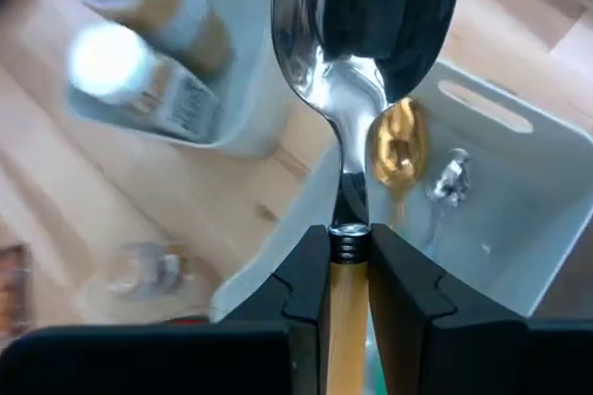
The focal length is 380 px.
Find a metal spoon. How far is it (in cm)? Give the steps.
Position in the image: (449, 188)
Edge pixels: (426, 187), (456, 206)
Size in pixels = √((456 − 426)² + (206 − 187)²) = 36 px
True size ≈ 2.4 cm
Distance = focal length × true size / size in pixels = 380 × 2.4 / 36 = 25.3 cm
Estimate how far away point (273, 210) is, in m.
0.298
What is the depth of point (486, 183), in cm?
26.4
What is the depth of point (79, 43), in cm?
22.1
